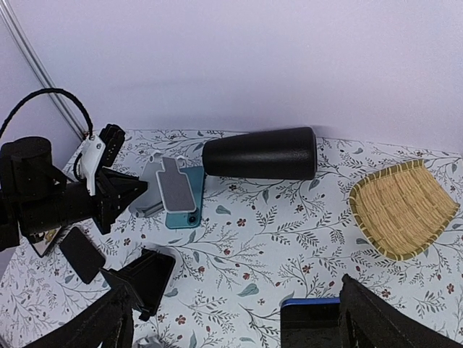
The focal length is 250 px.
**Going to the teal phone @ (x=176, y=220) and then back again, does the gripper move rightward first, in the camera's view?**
No.

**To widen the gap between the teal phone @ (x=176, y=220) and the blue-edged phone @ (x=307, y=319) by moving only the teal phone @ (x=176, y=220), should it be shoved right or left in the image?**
Left.

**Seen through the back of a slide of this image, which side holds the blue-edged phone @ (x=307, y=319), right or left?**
Left.

